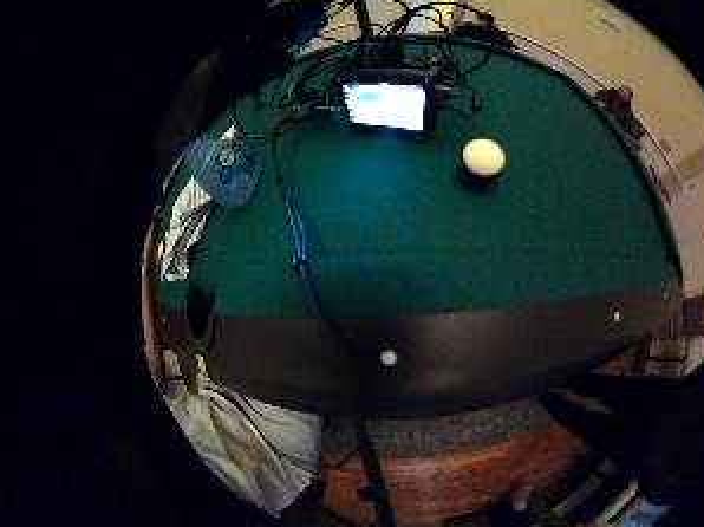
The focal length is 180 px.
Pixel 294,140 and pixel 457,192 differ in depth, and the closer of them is pixel 457,192.
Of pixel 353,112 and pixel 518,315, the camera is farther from pixel 353,112.
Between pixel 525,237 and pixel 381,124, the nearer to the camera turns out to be pixel 525,237.
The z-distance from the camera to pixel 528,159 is 0.146 meters.
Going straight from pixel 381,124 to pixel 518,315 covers 0.305 meters.
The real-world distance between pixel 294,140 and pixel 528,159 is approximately 0.400 meters.
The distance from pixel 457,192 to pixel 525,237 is 0.100 meters.
